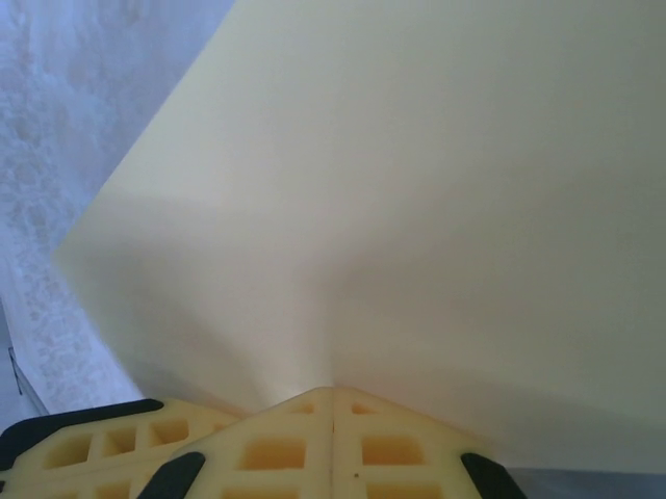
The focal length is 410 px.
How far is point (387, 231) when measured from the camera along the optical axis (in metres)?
0.089

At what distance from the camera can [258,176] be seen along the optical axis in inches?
4.40

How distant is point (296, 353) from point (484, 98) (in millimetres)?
77

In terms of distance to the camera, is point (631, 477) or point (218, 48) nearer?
point (631, 477)

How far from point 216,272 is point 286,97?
0.191 feet

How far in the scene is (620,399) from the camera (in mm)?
65

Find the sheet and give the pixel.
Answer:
[416, 208]

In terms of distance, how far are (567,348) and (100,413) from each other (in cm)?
12.4

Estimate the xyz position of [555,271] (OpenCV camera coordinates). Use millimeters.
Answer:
(37, 3, 67)

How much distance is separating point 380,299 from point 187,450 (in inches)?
1.95

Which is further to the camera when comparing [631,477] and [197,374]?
[197,374]

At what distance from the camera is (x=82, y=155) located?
200 millimetres

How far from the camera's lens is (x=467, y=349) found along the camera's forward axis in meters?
0.082

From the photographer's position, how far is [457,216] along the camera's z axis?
0.077 metres

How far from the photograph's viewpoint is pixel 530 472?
3.05 inches

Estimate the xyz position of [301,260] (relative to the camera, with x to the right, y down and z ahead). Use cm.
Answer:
(-0.8, 0.2, 10.6)

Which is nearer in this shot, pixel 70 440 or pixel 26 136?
pixel 70 440

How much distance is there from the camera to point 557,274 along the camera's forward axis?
6.7cm
